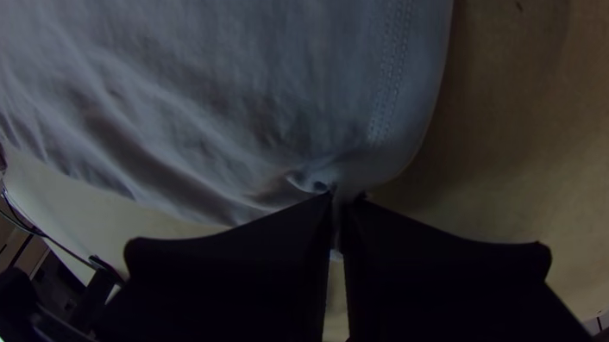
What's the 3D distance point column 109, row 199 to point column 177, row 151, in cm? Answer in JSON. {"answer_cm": 10.5}
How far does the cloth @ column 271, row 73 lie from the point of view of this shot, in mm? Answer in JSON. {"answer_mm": 85}
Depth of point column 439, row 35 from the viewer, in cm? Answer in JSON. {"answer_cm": 6.5}
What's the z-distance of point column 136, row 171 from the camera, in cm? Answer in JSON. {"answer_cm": 12.5}
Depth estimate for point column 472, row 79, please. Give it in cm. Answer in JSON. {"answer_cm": 7.7}
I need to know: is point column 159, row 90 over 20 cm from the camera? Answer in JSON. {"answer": false}
